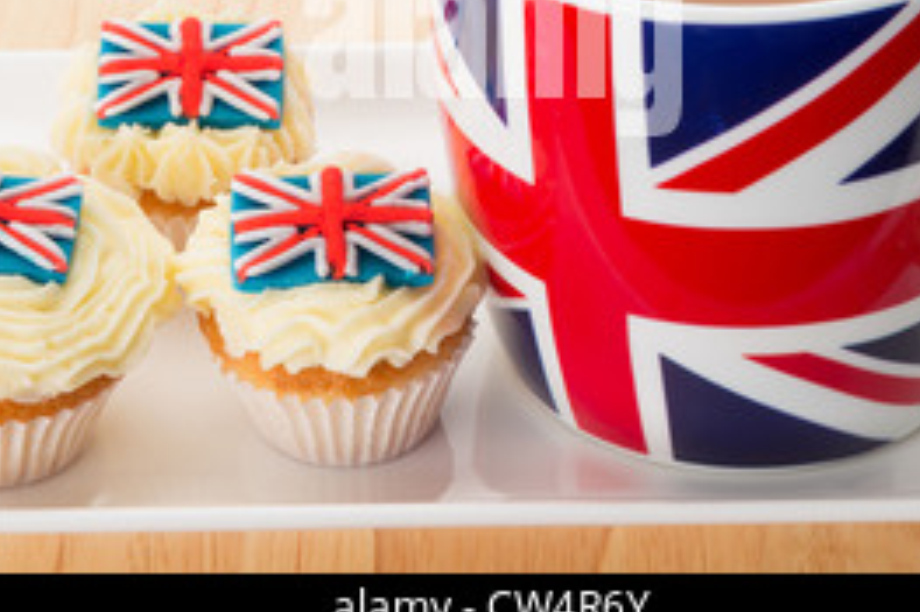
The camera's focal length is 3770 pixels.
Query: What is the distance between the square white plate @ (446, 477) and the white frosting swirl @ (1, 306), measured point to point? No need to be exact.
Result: 73 mm.
